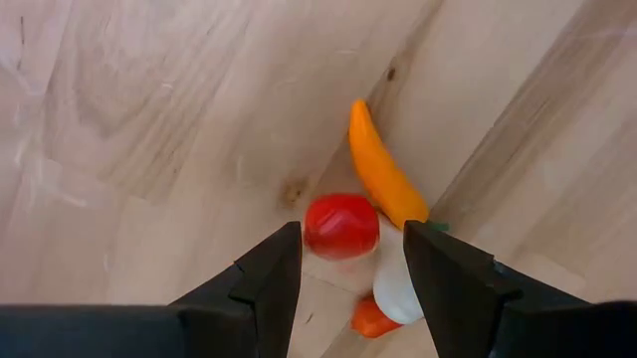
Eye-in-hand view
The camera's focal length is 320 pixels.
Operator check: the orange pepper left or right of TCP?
Right

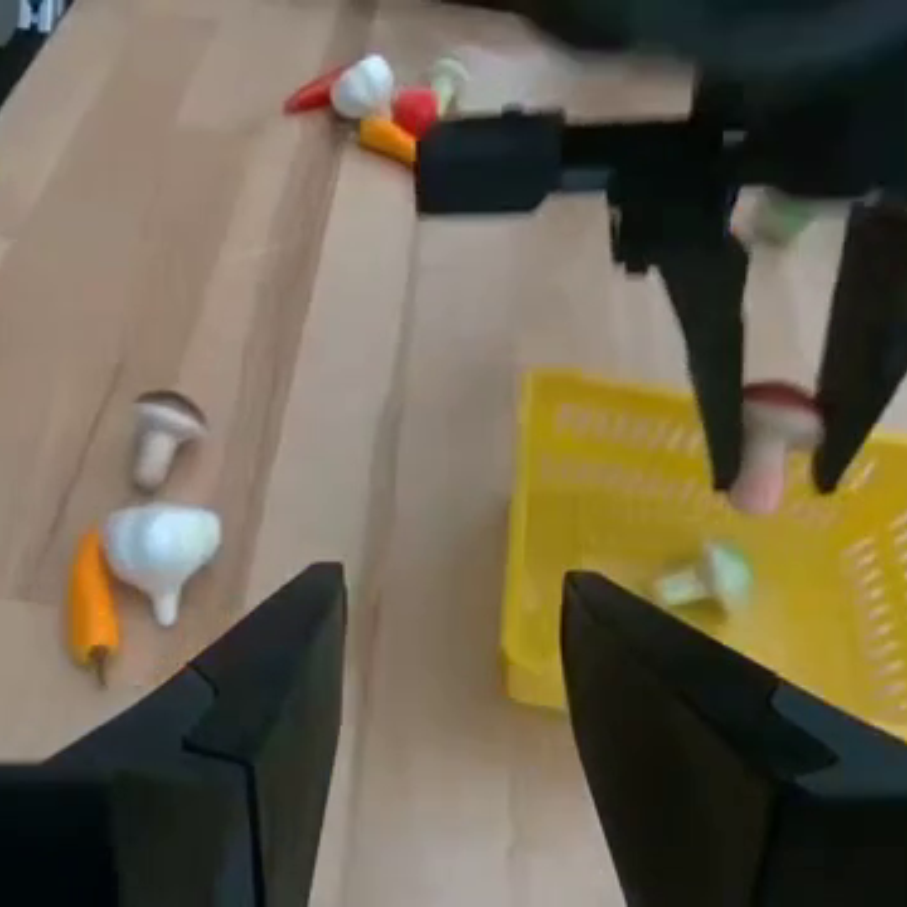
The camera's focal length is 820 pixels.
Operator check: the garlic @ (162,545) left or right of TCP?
Left

